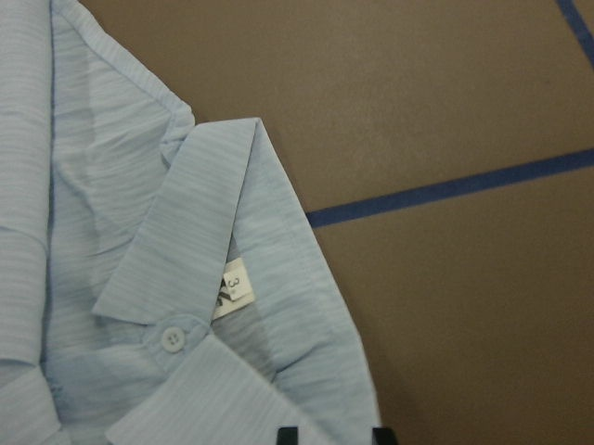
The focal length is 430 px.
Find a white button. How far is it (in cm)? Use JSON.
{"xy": [174, 337], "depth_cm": 21.6}
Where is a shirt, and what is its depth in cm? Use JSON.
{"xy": [131, 201], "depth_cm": 24.8}
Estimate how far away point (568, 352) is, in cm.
20.1
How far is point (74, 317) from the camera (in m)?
0.224
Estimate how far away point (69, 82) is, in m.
0.284
